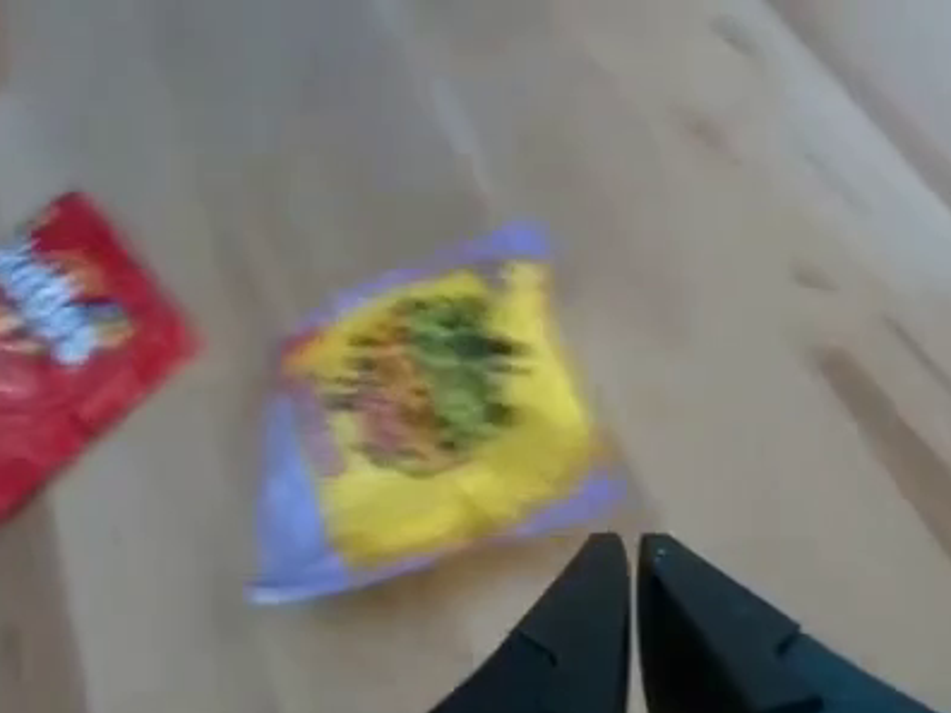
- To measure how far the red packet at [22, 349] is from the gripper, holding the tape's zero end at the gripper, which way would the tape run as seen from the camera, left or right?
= left
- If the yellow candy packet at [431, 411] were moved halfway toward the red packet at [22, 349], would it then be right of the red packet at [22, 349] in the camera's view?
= yes
